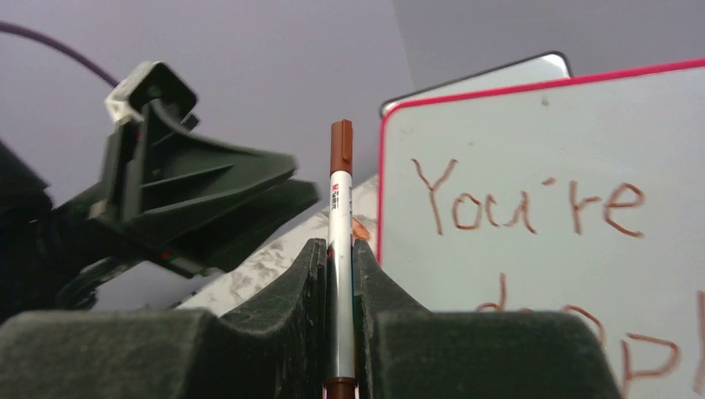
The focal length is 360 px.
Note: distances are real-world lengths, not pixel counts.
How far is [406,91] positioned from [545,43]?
1.130 ft

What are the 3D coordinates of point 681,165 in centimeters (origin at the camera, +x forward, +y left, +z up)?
(22.5, -20.6, 2.3)

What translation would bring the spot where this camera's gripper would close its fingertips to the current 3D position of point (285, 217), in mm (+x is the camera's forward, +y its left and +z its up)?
(50, 33, 10)

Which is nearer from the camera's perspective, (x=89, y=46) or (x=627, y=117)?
(x=627, y=117)

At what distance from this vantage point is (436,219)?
31.3cm

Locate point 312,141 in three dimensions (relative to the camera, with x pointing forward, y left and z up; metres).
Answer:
(0.763, 0.090, 0.127)

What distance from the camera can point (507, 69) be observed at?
0.563 metres

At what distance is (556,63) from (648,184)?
0.386 m

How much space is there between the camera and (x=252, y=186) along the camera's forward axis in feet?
0.570

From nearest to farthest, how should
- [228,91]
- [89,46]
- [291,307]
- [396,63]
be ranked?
[291,307], [89,46], [228,91], [396,63]

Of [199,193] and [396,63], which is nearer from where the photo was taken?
[199,193]

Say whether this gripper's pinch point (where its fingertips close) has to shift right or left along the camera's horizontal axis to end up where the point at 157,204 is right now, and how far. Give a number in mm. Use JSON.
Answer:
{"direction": "left", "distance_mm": 97}

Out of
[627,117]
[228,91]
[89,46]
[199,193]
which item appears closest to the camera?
[199,193]

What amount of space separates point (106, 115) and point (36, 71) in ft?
0.307

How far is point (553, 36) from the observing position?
0.576 meters

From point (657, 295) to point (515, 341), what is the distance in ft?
0.888

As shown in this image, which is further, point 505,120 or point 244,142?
point 244,142

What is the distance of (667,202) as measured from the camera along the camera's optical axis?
22.8cm

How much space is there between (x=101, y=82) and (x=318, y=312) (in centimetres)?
62.6

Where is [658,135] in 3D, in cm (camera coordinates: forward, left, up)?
(23.1, -19.8, 4.3)

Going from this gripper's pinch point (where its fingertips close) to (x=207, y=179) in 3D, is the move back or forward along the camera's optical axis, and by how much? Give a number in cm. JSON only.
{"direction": "forward", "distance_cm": 3.8}

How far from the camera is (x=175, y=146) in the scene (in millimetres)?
205

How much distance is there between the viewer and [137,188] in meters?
0.180

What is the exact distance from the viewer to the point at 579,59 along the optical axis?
563mm

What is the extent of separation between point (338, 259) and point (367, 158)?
0.747m

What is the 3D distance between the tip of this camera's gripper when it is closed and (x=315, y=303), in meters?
0.065

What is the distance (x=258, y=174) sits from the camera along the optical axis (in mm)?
180
